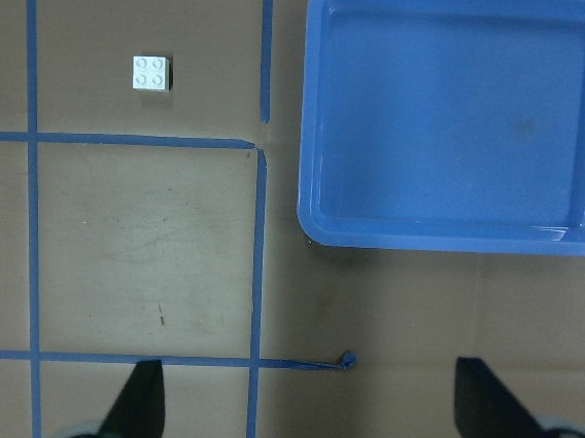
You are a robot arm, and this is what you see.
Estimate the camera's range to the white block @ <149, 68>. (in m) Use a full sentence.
The white block @ <149, 68> is at a depth of 0.476 m.

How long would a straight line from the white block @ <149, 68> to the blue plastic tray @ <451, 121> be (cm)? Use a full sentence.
A string stretched from the white block @ <149, 68> to the blue plastic tray @ <451, 121> would measure 31.5 cm.

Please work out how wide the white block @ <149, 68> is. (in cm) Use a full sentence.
In reality, the white block @ <149, 68> is 3.5 cm wide.

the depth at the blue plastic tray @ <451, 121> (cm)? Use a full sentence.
Measured from the camera, the blue plastic tray @ <451, 121> is 50.1 cm away.

